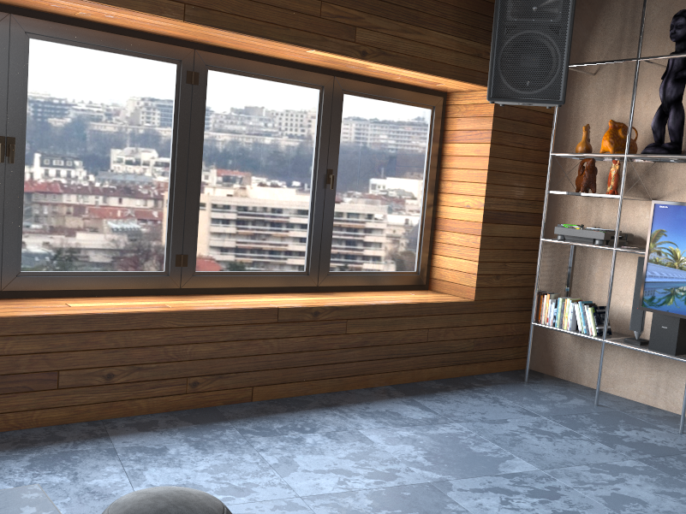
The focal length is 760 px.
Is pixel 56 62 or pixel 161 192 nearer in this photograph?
pixel 56 62

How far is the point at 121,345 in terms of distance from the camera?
12.2ft

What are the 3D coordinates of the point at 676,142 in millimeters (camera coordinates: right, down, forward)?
(1984, -683, 4516)

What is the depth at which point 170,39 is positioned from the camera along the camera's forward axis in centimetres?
416

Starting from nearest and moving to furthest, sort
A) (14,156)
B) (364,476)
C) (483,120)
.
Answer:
(364,476) → (14,156) → (483,120)

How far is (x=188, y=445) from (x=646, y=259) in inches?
108

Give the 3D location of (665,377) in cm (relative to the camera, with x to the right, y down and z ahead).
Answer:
(203, 76, 475)

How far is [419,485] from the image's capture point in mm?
3195

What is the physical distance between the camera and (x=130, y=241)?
417 cm

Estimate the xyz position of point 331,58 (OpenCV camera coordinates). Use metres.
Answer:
(-0.06, -1.14, 4.39)

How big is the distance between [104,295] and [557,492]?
250cm

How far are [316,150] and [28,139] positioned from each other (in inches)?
68.0

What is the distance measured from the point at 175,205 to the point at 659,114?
2.91 meters

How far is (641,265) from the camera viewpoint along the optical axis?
4601mm

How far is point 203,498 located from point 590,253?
13.1ft

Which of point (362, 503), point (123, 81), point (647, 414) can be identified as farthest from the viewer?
point (647, 414)

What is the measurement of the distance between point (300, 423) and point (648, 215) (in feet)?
8.67

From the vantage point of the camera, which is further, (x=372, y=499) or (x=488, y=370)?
(x=488, y=370)

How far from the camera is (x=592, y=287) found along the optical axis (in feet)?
17.0

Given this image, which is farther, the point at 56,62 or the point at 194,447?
the point at 56,62

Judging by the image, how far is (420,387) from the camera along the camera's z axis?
4.81 metres

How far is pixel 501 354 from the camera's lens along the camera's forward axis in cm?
542

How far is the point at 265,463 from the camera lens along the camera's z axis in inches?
130
